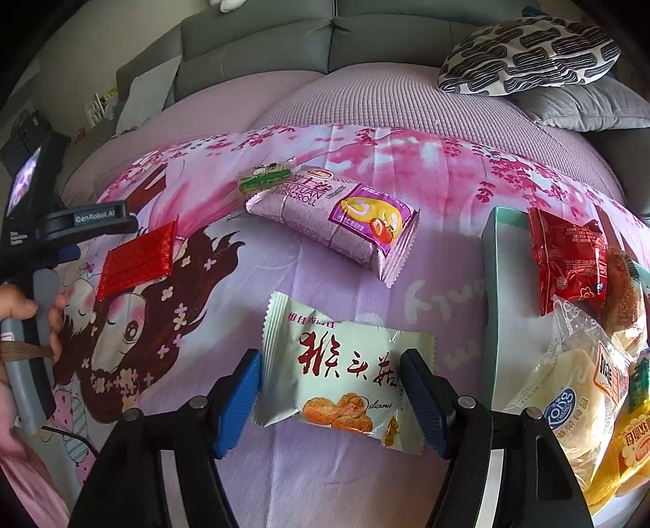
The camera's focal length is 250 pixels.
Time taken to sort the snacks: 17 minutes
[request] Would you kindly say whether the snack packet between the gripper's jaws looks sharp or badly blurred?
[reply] Fairly sharp
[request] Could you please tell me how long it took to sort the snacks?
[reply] It took 17 minutes to sort the snacks.
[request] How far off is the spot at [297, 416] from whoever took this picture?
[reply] 10.7 cm.
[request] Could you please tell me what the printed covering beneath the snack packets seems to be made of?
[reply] It seems to be made of fabric.
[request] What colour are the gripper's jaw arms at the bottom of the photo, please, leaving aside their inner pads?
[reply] Black
